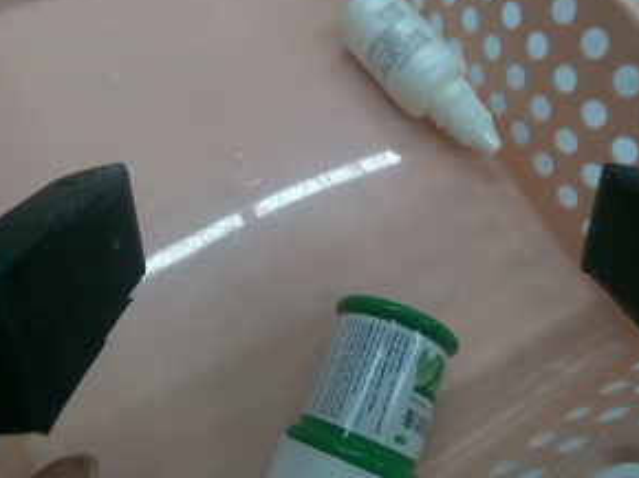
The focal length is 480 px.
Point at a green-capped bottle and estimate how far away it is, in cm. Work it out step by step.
Position in the image: (373, 388)
Endpoints: (316, 384), (429, 421)
Apparent span = √((429 - 316)² + (421 - 384)²) = 119 px
Real span ≈ 3.2 cm
Depth = focal length · real span / apparent span = 480 · 3.2 / 119 = 12.9 cm
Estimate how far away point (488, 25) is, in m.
0.176
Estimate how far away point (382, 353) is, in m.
0.131
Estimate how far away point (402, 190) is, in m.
0.191
